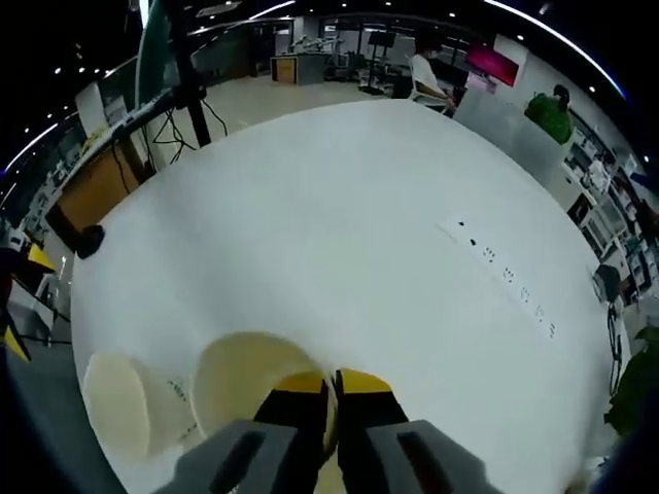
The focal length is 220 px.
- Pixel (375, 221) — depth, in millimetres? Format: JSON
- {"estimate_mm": 260}
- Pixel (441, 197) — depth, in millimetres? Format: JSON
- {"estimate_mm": 300}
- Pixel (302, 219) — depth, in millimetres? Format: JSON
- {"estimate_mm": 255}
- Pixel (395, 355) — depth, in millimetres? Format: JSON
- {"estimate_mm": 177}
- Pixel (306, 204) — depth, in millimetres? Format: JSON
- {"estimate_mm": 270}
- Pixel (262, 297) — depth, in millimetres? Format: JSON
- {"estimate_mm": 200}
